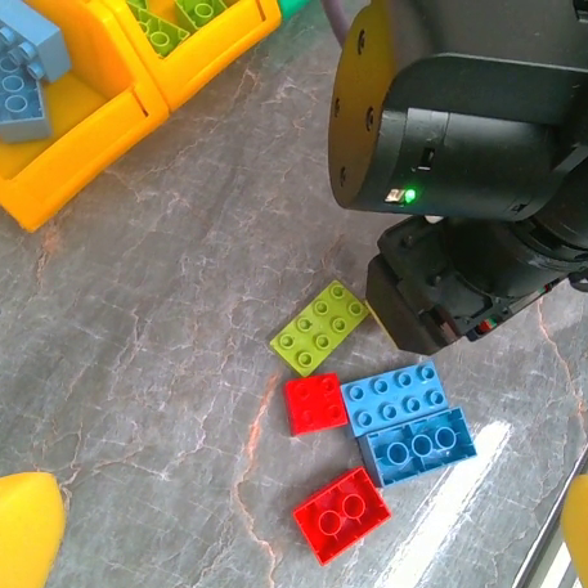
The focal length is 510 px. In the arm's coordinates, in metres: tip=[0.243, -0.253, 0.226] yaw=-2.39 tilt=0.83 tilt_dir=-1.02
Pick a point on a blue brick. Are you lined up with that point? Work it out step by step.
Blue brick: pixel (423, 444)
Spot straight below the gripper: (235, 498)
Gap right in the image ≈ 0.109 m
Gap up in the image ≈ 0.031 m
Image right, in the arm's axes = (cos(yaw), sin(yaw)) = (cos(-2.39), sin(-2.39)) = (-0.731, -0.683)
Image up, in the arm's axes = (-sin(yaw), cos(yaw)) = (0.683, -0.731)
Move = gap right × image right + gap up × image up = 0.109 × (-0.731, -0.683) + 0.031 × (0.683, -0.731) = (-0.059, -0.097) m
Goal = tip + move = (0.243, -0.253) + (-0.059, -0.097) = (0.184, -0.350) m
Length of the move = √((-0.059)² + (-0.097)²) = 0.114 m
Lined up (within 0.02 m)? 0.114 ≥ 0.02, so no
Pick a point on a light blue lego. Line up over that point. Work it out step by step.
Light blue lego: pixel (18, 110)
Spot straight below the gripper: (235, 498)
Gap right in the image ≈ -0.154 m
Gap up in the image ≈ 0.238 m
Image right, in the arm's axes = (cos(yaw), sin(yaw)) = (cos(-2.39), sin(-2.39)) = (-0.731, -0.683)
Image up, in the arm's axes = (-sin(yaw), cos(yaw)) = (0.683, -0.731)
Move = gap right × image right + gap up × image up = -0.154 × (-0.731, -0.683) + 0.238 × (0.683, -0.731) = (0.275, -0.069) m
Goal = tip + move = (0.243, -0.253) + (0.275, -0.069) = (0.518, -0.322) m
Length of the move = √(0.275² + (-0.069)²) = 0.284 m
Lined up to begin with (within 0.02 m)? 0.284 ≥ 0.02, so no
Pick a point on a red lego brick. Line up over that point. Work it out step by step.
Red lego brick: pixel (346, 508)
Spot straight below the gripper: (235, 498)
Gap right in the image ≈ 0.062 m
Gap up in the image ≈ -0.006 m
Image right, in the arm's axes = (cos(yaw), sin(yaw)) = (cos(-2.39), sin(-2.39)) = (-0.731, -0.683)
Image up, in the arm's axes = (-sin(yaw), cos(yaw)) = (0.683, -0.731)
Move = gap right × image right + gap up × image up = 0.062 × (-0.731, -0.683) + (-0.006) × (0.683, -0.731) = (-0.049, -0.038) m
Goal = tip + move = (0.243, -0.253) + (-0.049, -0.038) = (0.194, -0.291) m
Length of the move = √((-0.049)² + (-0.038)²) = 0.062 m
Lined up to begin with (within 0.02 m)? 0.062 ≥ 0.02, so no
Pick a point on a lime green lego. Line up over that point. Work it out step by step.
Lime green lego: pixel (324, 324)
Spot straight below the gripper: (235, 498)
Gap right in the image ≈ 0.052 m
Gap up in the image ≈ 0.105 m
Image right, in the arm's axes = (cos(yaw), sin(yaw)) = (cos(-2.39), sin(-2.39)) = (-0.731, -0.683)
Image up, in the arm's axes = (-sin(yaw), cos(yaw)) = (0.683, -0.731)
Move = gap right × image right + gap up × image up = 0.052 × (-0.731, -0.683) + 0.105 × (0.683, -0.731) = (0.034, -0.112) m
Goal = tip + move = (0.243, -0.253) + (0.034, -0.112) = (0.277, -0.365) m
Length of the move = √(0.034² + (-0.112)²) = 0.117 m
Lined up to begin with (within 0.02 m)? 0.117 ≥ 0.02, so no
